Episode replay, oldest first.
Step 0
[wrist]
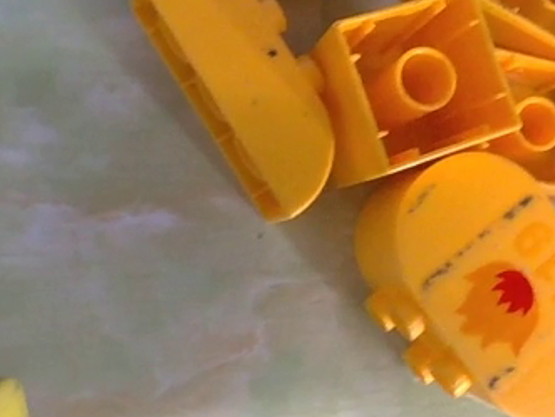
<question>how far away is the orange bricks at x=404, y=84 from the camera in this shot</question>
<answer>139 millimeters</answer>
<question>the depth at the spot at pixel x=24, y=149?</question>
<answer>156 millimeters</answer>
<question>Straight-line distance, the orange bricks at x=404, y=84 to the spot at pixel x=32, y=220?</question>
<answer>91 millimeters</answer>
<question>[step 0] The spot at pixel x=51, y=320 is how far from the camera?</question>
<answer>155 millimeters</answer>
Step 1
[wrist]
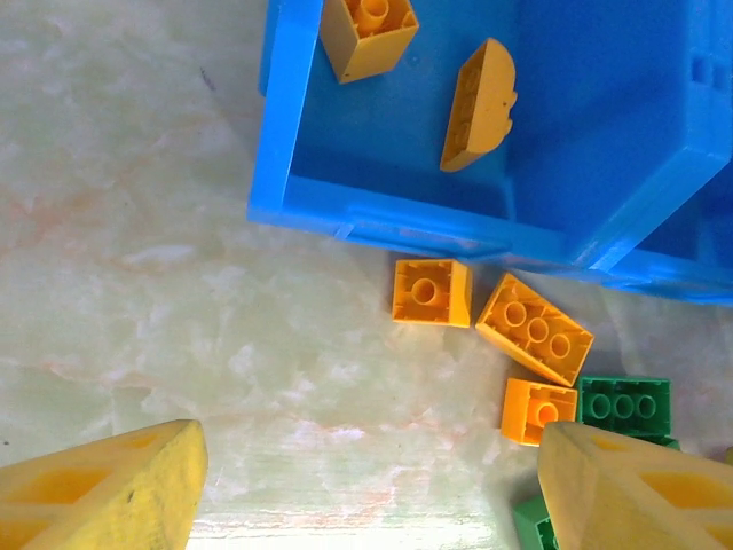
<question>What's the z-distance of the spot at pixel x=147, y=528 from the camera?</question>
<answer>72 millimeters</answer>
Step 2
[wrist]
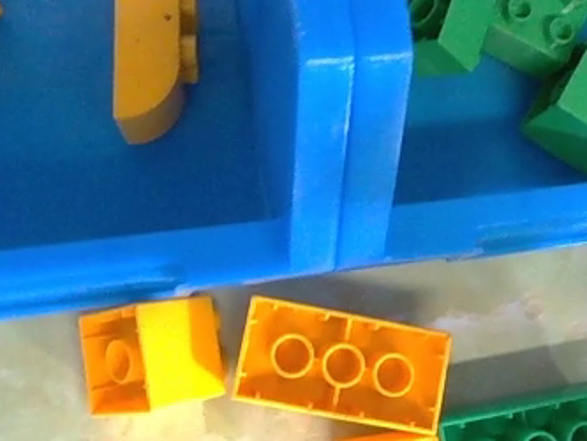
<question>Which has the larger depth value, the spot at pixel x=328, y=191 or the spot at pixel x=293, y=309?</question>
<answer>the spot at pixel x=293, y=309</answer>
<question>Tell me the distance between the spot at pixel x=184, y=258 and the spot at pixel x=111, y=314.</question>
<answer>45 millimeters</answer>
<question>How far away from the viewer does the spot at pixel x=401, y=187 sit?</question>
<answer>242 millimeters</answer>
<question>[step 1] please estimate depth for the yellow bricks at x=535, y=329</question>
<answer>243 millimeters</answer>
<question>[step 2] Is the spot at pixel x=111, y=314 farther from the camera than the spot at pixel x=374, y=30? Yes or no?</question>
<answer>yes</answer>
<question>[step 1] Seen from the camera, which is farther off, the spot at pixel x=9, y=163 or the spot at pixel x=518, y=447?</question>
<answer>the spot at pixel x=518, y=447</answer>
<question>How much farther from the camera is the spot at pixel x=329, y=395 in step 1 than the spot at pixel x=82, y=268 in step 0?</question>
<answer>66 millimeters</answer>
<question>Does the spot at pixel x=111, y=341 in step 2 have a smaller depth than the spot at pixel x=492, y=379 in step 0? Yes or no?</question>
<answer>no</answer>
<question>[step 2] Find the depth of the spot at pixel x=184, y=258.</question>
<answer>179 millimeters</answer>
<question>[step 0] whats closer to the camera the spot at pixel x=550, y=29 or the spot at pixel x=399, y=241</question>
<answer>the spot at pixel x=399, y=241</answer>
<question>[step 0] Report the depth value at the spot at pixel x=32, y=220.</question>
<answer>156 millimeters</answer>
